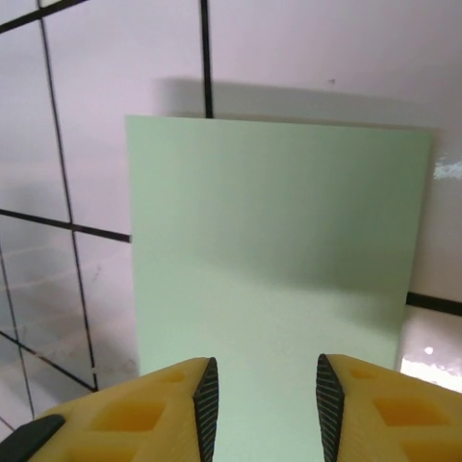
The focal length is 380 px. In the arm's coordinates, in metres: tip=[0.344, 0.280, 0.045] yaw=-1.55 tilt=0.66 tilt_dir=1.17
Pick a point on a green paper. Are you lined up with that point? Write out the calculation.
Green paper: pixel (269, 259)
Spot straight below the gripper: (329, 325)
Offset right in the picture ≈ -0.022 m
Offset up in the picture ≈ 0.018 m
Picture right, in the arm's axes = (cos(yaw), sin(yaw)) = (cos(-1.55), sin(-1.55)) = (0.021, -1.000)
Picture up, in the arm's axes = (-sin(yaw), cos(yaw)) = (1.000, 0.021)
Move = offset right × picture right + offset up × picture up = -0.022 × (0.021, -1.000) + 0.018 × (1.000, 0.021) = (0.018, 0.022) m
New position = tip + move = (0.344, 0.280) + (0.018, 0.022) = (0.362, 0.302) m
Distance to move = √(0.018² + 0.022²) = 0.028 m
Lined up (within 0.02 m)? 0.028 ≥ 0.02, so no
